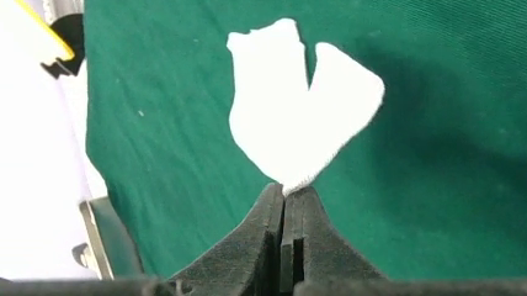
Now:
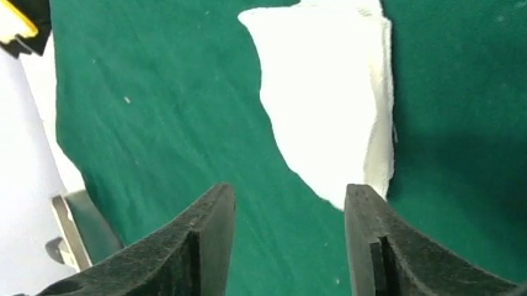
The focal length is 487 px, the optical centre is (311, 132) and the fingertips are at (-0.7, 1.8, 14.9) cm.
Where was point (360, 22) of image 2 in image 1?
[290, 47]
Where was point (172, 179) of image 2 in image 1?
[174, 182]
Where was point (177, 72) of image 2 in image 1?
[177, 88]
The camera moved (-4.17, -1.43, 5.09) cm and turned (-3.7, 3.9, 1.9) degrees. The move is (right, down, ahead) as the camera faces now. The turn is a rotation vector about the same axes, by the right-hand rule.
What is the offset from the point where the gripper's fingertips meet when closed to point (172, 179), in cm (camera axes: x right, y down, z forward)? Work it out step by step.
Match in image 1: (174, 182)
Lens distortion: small
Without the rotation = (174, 182) rotated by (3.7, -3.9, -1.9) degrees = (139, 156)
Disparity in x = 139 − 172 = -33 px
Pixels from centre = 139 − 311 = -172 px
Depth = (focal length × move right − pixels from centre × move ahead) / disparity = (487 × (-4.17) − (-172) × 5.09) / (-33) = (-2030.79 − (-875.48)) / (-33) = -1155.31 / (-33) = 35.0 cm
Right of the camera = (x − centre x) × depth / focal length = (172 − 311) × 35.0 / 487 = -10.0 cm
Down from the camera = (y − centre y) × depth / focal length = (179 − 132) × 35.0 / 487 = 3.4 cm
From the fingertips = (right, down, depth) − fingertips = (-10.0, 3.4, 35.0) − (-0.7, 1.8, 14.9) = (-9.3, 1.6, 20.1) cm
Is that point where the fingertips would close? no
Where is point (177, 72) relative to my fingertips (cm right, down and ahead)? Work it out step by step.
Match in image 1: (177, 88)
Lens distortion: small
Without the rotation = (177, 88) rotated by (3.7, -3.9, -1.9) degrees = (137, 60)
Disparity in x = 137 − 177 = -40 px
Pixels from centre = 137 − 311 = -174 px
Depth = (focal length × move right − pixels from centre × move ahead) / disparity = (487 × (-4.17) − (-174) × 5.09) / (-40) = (-2030.79 − (-885.66)) / (-40) = -1145.13 / (-40) = 28.6 cm
Right of the camera = (x − centre x) × depth / focal length = (177 − 311) × 28.6 / 487 = -7.9 cm
Down from the camera = (y − centre y) × depth / focal length = (72 − 132) × 28.6 / 487 = -3.5 cm
From the fingertips = (right, down, depth) − fingertips = (-7.9, -3.5, 28.6) − (-0.7, 1.8, 14.9) = (-7.2, -5.3, 13.7) cm
Is that point where the fingertips would close? no
